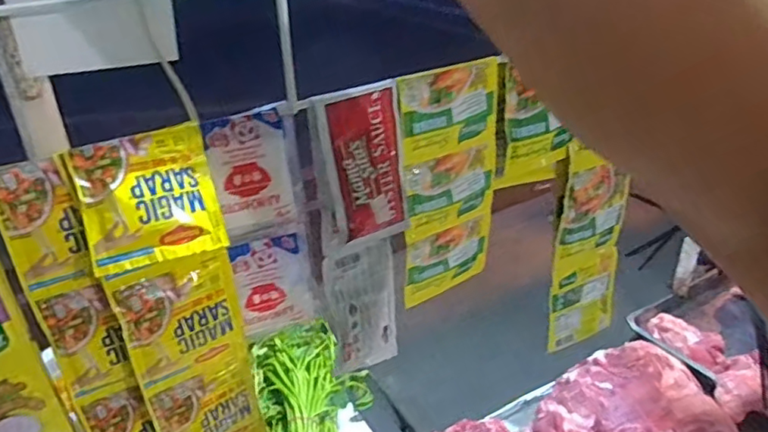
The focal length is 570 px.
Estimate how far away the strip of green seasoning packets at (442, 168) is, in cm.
44.8
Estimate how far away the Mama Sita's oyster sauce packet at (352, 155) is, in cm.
39.3
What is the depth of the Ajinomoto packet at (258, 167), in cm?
35.4
